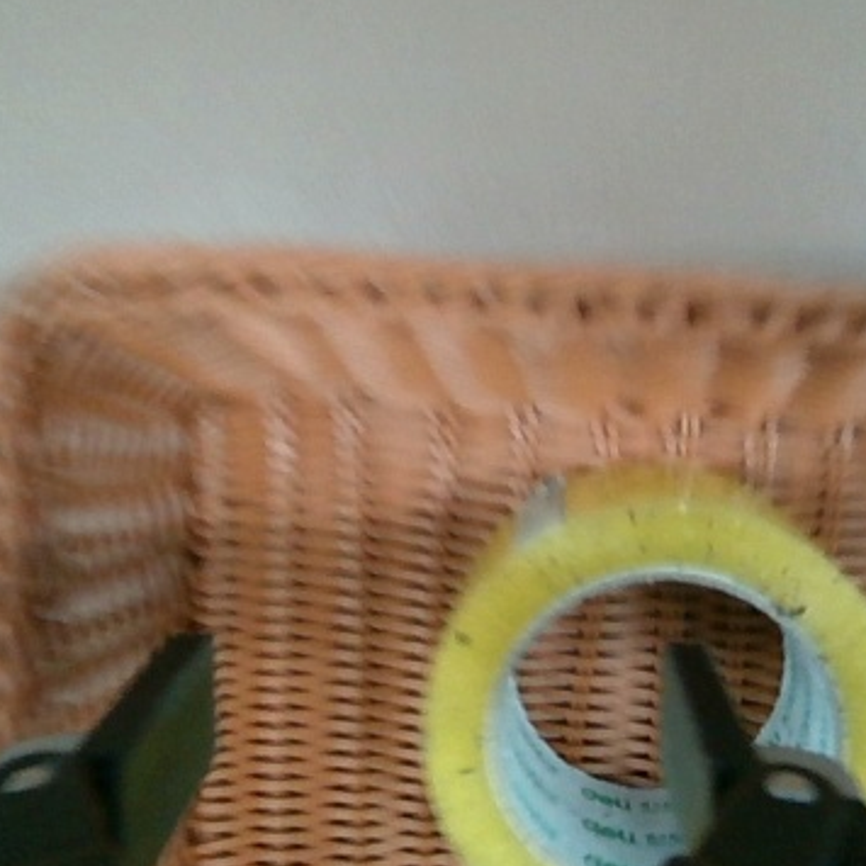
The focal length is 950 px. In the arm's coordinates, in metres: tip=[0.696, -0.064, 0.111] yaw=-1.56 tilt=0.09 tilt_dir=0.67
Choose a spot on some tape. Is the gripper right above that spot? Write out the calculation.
Tape: pixel (568, 845)
Going straight down, the gripper lands at: (461, 627)
Error right in the picture: about 0.022 m
Error up in the picture: about -0.059 m
Picture right, in the arm's axes = (cos(yaw), sin(yaw)) = (cos(-1.56), sin(-1.56)) = (0.011, -1.000)
Picture up, in the arm's axes = (-sin(yaw), cos(yaw)) = (1.000, 0.011)
Move = error right * picture right + error up * picture up = 0.022 * (0.011, -1.000) + (-0.059) * (1.000, 0.011) = (-0.059, -0.023) m
Target = tip + move = (0.696, -0.064) + (-0.059, -0.023) = (0.637, -0.087) m
Distance to move = sqrt((-0.059)^2 + (-0.023)^2) = 0.063 m
Lined up (within 0.02 m)? 0.063 >= 0.02, so no
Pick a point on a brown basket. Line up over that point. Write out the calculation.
Brown basket: pixel (271, 451)
Going straight down, the gripper lands at: (461, 627)
Error right in the picture: about -0.061 m
Error up in the picture: about 0.033 m
Picture right, in the arm's axes = (cos(yaw), sin(yaw)) = (cos(-1.56), sin(-1.56)) = (0.011, -1.000)
Picture up, in the arm's axes = (-sin(yaw), cos(yaw)) = (1.000, 0.011)
Move = error right * picture right + error up * picture up = -0.061 * (0.011, -1.000) + 0.033 * (1.000, 0.011) = (0.032, 0.061) m
Target = tip + move = (0.696, -0.064) + (0.032, 0.061) = (0.728, -0.003) m
Distance to move = sqrt(0.032^2 + 0.061^2) = 0.069 m
Already lined up (within 0.02 m)? 0.069 >= 0.02, so no
